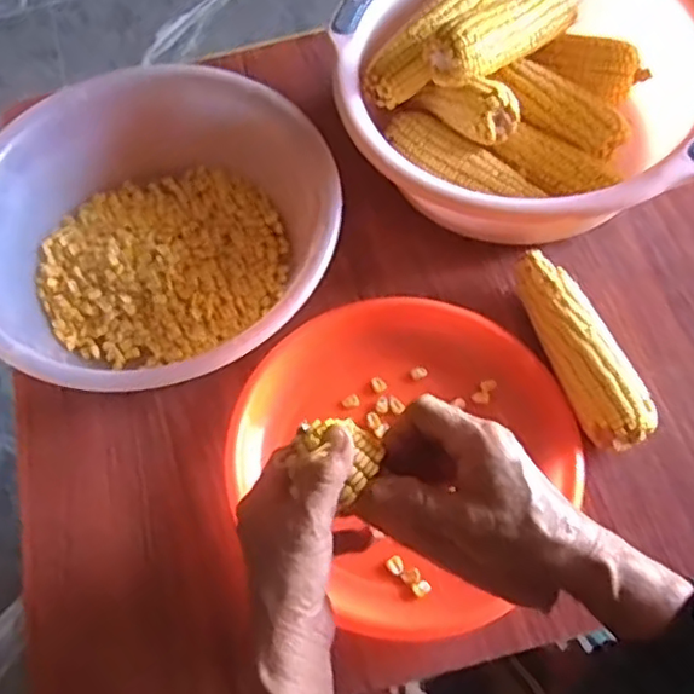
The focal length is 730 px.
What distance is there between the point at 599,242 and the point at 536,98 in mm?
128

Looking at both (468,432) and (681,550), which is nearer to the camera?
(468,432)

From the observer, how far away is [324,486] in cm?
37.9

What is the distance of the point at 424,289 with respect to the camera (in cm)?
58.6

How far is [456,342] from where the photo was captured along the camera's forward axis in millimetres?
545

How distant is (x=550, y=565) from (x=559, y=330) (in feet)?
0.66

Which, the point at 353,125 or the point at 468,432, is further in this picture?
the point at 353,125

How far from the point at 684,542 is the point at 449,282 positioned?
252 millimetres

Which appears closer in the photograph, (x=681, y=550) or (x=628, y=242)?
(x=681, y=550)

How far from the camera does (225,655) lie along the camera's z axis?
0.47m

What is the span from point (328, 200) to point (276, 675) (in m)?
0.32

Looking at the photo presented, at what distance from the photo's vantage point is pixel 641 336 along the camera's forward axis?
556mm

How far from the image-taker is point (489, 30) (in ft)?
1.75

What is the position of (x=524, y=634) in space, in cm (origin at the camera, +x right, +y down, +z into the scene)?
(11.3, 18.3, 46.9)

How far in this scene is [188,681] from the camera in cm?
46.5

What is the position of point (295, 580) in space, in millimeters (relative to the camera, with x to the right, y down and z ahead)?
(-26, 118, 366)

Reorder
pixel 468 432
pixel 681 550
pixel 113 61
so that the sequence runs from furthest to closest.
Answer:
pixel 113 61, pixel 681 550, pixel 468 432

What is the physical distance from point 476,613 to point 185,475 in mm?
224

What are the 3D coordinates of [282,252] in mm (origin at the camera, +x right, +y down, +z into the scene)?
(-54, -80, 605)

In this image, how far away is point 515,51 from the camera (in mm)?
554

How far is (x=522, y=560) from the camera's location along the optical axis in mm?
378

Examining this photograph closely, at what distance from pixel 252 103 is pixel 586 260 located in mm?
295

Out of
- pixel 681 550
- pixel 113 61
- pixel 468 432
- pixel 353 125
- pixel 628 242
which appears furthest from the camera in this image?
pixel 113 61
